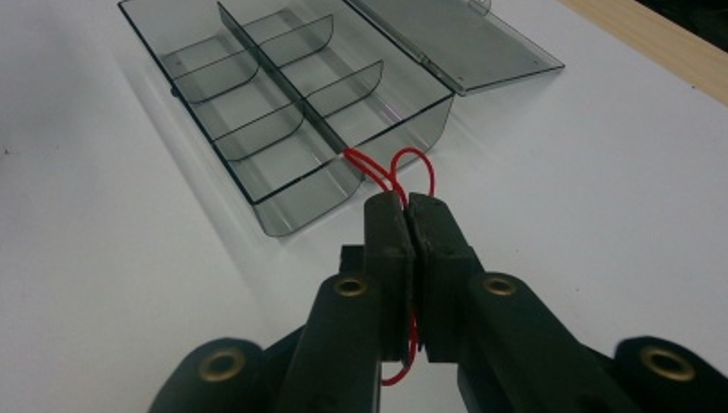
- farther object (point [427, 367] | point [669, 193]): Point [669, 193].
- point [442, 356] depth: 8.0 centimeters.
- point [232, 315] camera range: 18.7 centimeters.
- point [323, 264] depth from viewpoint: 20.1 centimeters.
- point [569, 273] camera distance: 20.0 centimeters.
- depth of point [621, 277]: 19.9 centimeters.
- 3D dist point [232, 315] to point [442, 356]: 13.5 centimeters.
